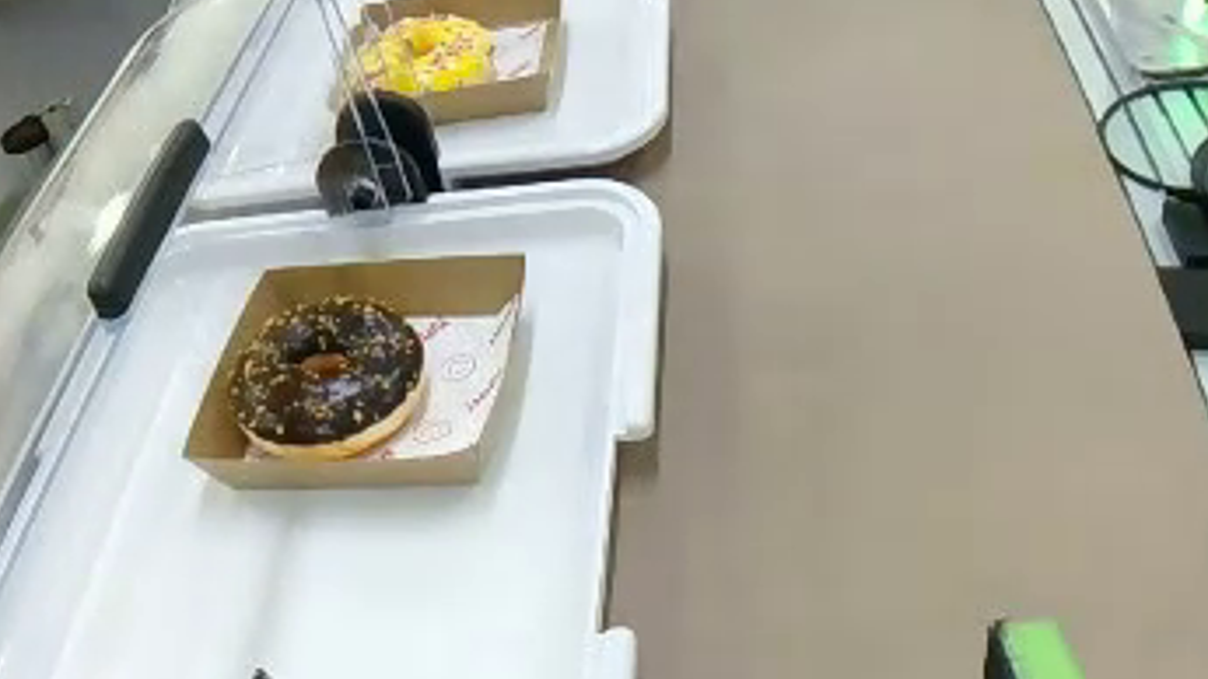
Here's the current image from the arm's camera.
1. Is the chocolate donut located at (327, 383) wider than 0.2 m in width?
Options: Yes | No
No
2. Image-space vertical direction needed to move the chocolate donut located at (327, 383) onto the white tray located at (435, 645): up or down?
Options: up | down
down
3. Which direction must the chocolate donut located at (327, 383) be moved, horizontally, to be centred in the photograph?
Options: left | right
right
